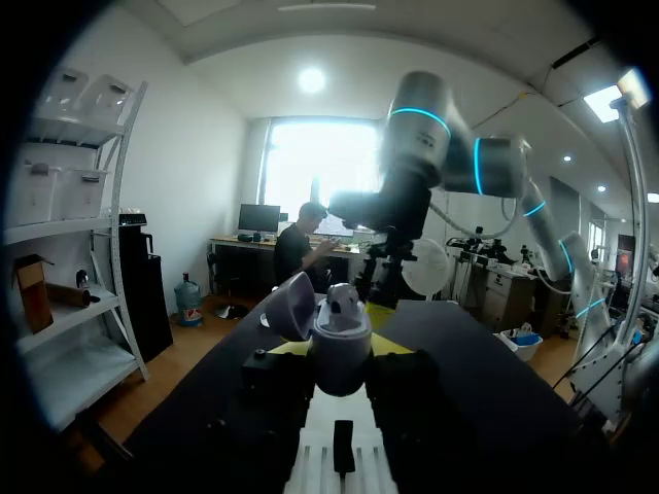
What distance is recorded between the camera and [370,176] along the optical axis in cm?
277.7

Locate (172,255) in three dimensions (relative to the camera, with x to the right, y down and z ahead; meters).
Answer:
(-1.620, 0.038, 1.650)

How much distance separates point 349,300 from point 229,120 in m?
3.04

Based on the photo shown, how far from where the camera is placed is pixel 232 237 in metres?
2.47

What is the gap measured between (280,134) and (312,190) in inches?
40.23

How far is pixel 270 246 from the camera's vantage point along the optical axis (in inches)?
84.85

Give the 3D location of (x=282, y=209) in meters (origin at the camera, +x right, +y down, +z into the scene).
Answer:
(-0.795, -0.595, 2.934)

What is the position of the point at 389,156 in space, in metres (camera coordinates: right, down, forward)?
(0.060, -0.114, 0.237)

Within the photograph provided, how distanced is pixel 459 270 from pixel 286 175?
260.2 cm

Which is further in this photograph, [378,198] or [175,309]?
[175,309]

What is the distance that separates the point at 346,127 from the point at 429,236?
1.94 m

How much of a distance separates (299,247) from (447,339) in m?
1.26

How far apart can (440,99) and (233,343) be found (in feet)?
1.85

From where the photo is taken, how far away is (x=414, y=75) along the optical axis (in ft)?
0.79

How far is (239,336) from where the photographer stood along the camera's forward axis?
0.42 meters

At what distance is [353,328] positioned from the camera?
0.295ft

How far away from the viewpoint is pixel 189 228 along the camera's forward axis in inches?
74.08

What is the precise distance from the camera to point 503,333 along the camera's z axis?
4.236ft

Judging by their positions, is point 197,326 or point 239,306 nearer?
point 197,326

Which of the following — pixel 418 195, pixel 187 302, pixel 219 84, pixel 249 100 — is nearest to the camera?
pixel 418 195

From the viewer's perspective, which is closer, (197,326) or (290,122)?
(197,326)

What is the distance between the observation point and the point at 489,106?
1.66 meters

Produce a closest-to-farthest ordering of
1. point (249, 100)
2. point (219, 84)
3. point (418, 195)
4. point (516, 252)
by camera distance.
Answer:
point (418, 195) → point (219, 84) → point (249, 100) → point (516, 252)
